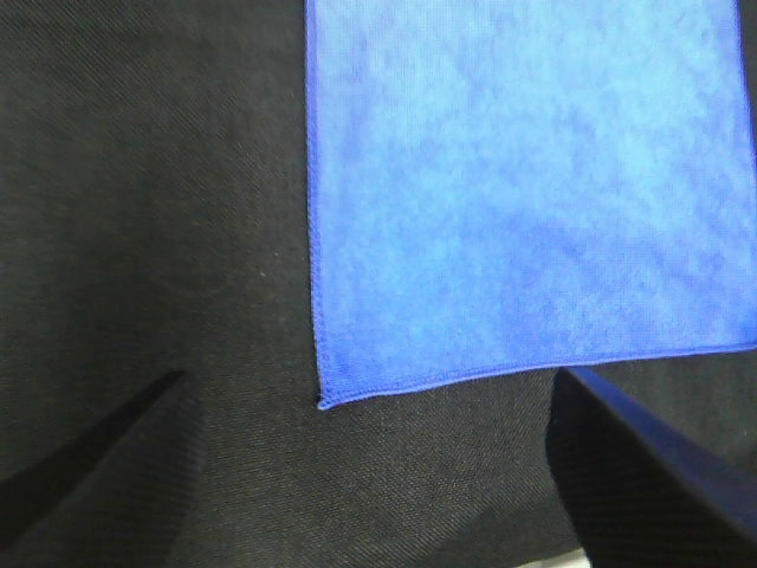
[request] Does the blue towel seen at (535, 195) lie closer than 20 cm to the tips of the claw?
[reply] no
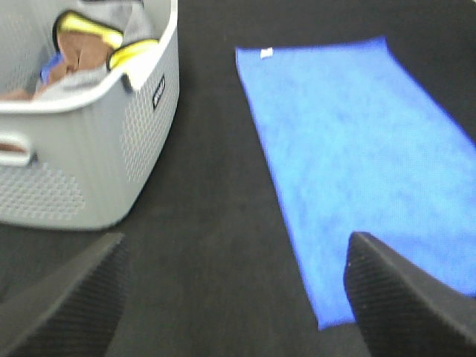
[request] Does the white bin seen at (93, 148) lie closer than 59 cm to the tips of the claw?
[reply] yes
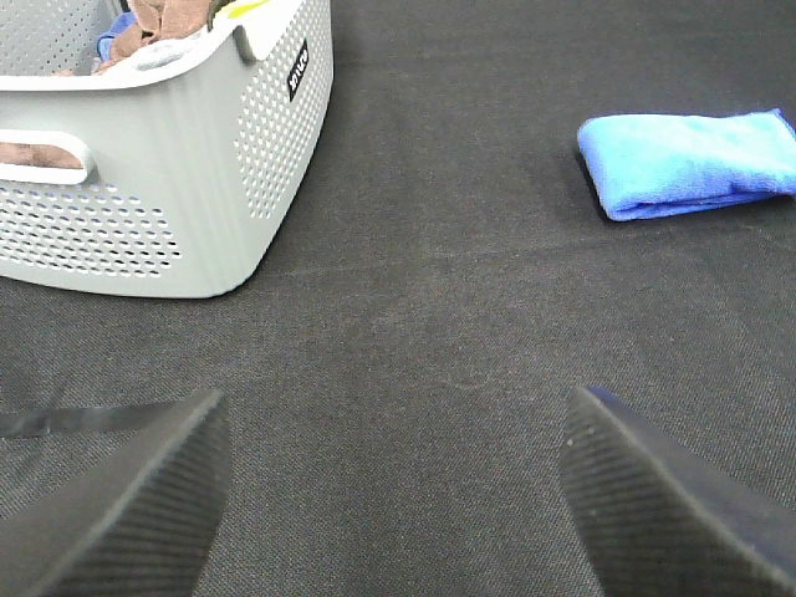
[request] Does the white container seen at (194, 148) lie closer than 12 cm to the tips of the claw?
[reply] no
